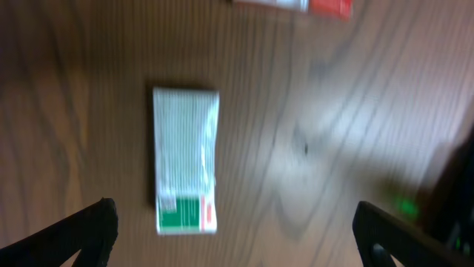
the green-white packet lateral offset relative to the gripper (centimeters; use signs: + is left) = 3.9
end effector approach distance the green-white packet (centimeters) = 9.0
